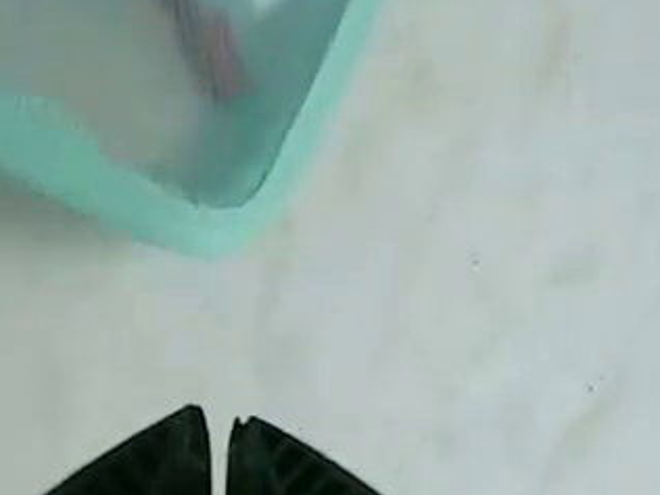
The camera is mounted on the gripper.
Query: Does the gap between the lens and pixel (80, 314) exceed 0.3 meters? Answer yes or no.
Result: no
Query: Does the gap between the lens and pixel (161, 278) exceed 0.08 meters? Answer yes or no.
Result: yes
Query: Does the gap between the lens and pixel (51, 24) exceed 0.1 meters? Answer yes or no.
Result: yes
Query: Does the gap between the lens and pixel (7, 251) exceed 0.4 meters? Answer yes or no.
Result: no
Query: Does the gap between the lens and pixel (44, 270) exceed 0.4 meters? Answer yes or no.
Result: no
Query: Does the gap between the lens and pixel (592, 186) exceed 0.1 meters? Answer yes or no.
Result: yes
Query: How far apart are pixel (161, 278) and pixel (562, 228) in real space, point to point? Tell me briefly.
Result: Pixel (161, 278) and pixel (562, 228) are 0.093 meters apart.
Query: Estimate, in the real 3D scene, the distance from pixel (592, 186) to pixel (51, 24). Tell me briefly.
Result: The actual distance between pixel (592, 186) and pixel (51, 24) is close to 0.124 meters.
